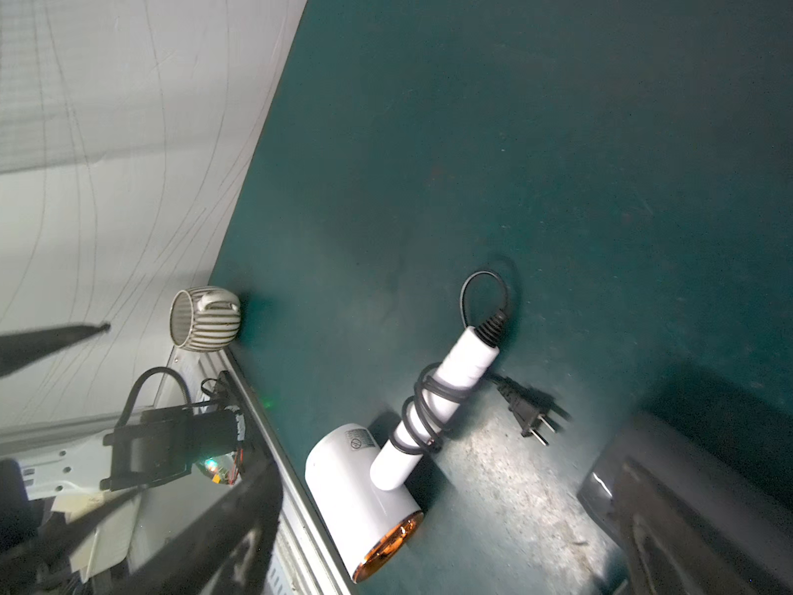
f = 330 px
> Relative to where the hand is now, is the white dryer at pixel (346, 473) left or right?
From what I can see, left.
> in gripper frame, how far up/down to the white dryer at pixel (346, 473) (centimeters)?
You'd move 20.6 centimeters down.
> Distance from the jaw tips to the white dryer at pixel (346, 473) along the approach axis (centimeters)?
Something like 15.2 centimeters.
